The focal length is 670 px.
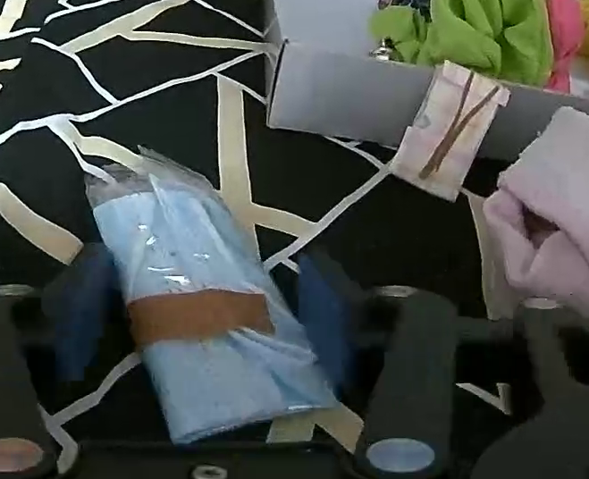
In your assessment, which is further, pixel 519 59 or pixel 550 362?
pixel 519 59

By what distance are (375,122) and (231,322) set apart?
125 millimetres

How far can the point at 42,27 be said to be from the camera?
10.09 inches

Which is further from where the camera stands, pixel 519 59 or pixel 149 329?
pixel 519 59

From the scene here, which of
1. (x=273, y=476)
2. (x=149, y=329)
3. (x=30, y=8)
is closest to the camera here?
(x=273, y=476)

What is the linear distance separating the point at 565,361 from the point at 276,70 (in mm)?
170

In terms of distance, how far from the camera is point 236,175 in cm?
21.5

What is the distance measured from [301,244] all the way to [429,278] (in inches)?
1.55

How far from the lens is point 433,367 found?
3.31 inches

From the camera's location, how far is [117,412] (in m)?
0.141

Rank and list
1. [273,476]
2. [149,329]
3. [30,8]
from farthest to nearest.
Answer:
1. [30,8]
2. [149,329]
3. [273,476]

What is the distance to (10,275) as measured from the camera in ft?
0.524

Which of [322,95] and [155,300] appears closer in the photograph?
[155,300]

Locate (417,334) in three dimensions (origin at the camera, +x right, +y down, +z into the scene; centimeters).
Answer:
(1.7, 1.4, 9.3)

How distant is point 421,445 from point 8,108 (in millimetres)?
193

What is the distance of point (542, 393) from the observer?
0.075 m

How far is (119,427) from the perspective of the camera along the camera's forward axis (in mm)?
138

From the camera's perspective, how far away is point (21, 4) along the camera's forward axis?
269 millimetres

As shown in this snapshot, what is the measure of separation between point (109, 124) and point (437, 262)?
0.384 ft

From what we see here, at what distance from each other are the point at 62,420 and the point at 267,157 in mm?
120

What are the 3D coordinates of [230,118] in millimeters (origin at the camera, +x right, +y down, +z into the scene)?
(-23, -44, 240)

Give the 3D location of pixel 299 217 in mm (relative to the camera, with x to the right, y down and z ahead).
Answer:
(2, -7, 206)

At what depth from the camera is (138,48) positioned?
0.260 meters
